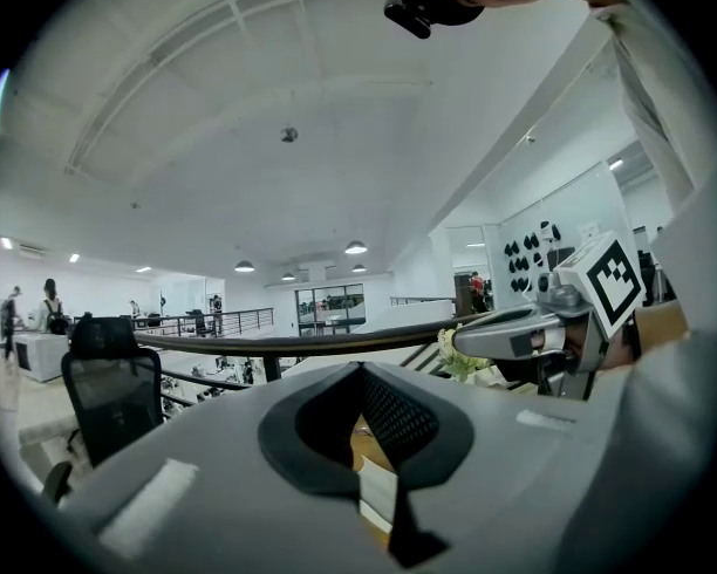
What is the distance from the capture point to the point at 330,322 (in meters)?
6.576

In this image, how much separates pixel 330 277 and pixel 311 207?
3180 millimetres

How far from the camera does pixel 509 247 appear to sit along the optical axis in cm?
291.0

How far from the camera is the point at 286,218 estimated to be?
4.069 metres

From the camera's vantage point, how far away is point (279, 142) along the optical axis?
2.016 m

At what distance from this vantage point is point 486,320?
0.558 feet

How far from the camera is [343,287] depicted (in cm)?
662.7

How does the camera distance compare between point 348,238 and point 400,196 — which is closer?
point 400,196

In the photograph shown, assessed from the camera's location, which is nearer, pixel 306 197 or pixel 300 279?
pixel 306 197

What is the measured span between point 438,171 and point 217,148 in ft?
10.426

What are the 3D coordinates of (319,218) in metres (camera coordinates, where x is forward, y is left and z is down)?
(4.305, 1.015, -1.775)

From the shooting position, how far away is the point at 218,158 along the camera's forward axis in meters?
1.929

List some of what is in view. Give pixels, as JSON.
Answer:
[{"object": "case", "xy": [379, 497]}]

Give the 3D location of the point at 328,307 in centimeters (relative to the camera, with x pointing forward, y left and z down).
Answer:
(662.7, 113.5, 78.6)

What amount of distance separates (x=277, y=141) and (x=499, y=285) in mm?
4711

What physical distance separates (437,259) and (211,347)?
3345 millimetres

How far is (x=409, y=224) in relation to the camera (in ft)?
11.339

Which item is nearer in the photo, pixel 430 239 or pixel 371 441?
pixel 371 441
